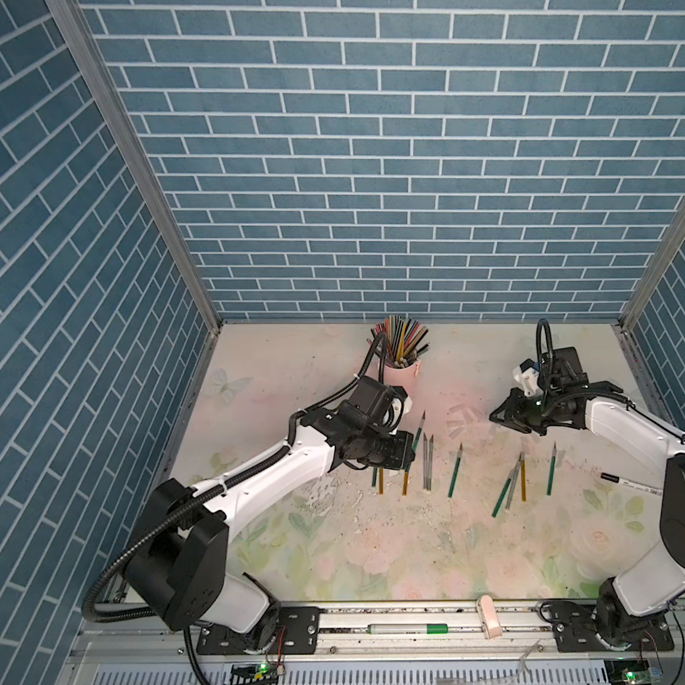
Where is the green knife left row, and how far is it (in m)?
(454, 486), 0.925 m
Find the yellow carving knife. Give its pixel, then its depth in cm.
(521, 458), 96.7 cm
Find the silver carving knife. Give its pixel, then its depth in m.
(510, 486), 0.925 m
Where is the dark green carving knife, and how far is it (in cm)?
(506, 486), 92.5 cm
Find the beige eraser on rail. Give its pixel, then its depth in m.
(491, 621), 0.739 m
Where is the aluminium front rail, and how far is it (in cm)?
(111, 654), 74.2 cm
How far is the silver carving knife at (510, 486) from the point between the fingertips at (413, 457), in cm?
24.0
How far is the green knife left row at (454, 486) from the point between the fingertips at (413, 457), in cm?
14.9
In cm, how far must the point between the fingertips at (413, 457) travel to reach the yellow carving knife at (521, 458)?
27.7
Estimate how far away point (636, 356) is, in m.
1.225
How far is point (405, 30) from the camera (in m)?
0.741
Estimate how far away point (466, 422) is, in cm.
103.2
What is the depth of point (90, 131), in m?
0.790
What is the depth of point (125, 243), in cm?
87.8
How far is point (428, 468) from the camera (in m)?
0.952
